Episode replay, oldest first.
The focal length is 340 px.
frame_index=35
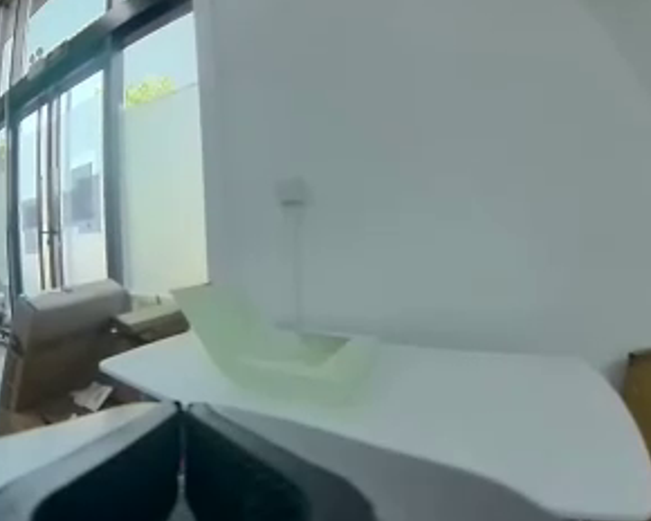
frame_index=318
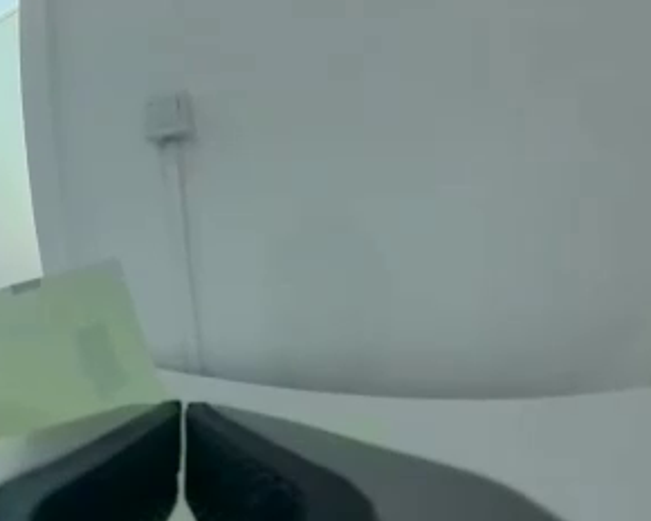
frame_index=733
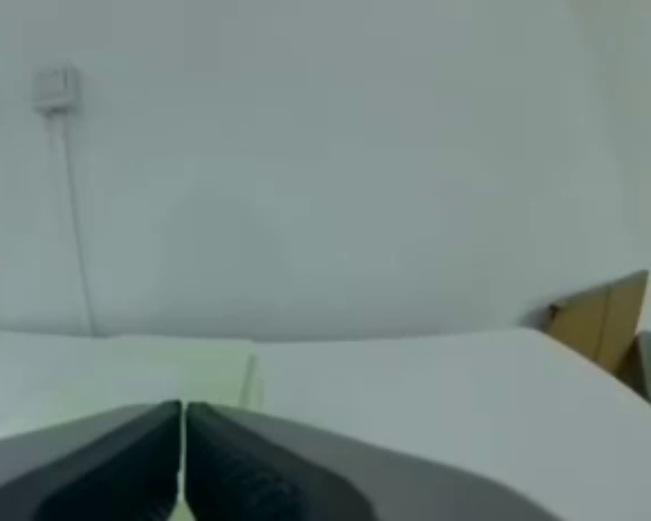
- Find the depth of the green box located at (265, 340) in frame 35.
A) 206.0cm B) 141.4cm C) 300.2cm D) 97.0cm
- D
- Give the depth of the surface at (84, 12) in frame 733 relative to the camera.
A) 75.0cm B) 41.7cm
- B
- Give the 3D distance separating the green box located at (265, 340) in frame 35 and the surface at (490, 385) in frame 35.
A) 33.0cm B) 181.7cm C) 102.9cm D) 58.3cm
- D
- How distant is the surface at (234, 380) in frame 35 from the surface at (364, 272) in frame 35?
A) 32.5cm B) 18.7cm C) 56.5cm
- C
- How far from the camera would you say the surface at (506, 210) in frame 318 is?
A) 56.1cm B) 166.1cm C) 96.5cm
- A
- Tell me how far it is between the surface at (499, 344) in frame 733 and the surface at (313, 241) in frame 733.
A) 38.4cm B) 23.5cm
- A
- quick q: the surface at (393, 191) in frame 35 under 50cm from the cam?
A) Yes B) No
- B
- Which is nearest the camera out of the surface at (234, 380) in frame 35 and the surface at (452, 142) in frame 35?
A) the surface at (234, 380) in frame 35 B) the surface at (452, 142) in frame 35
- A
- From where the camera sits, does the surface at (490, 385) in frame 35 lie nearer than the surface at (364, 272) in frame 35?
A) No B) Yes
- B
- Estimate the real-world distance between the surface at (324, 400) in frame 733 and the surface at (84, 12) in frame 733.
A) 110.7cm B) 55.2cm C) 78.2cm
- C
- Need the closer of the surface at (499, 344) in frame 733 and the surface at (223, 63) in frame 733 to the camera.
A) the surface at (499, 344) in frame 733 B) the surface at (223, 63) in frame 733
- B
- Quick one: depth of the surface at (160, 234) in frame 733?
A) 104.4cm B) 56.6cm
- B
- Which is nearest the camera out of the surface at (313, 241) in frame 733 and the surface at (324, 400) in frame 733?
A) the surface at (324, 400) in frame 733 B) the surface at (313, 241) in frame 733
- A
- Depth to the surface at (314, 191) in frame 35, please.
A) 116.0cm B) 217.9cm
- A
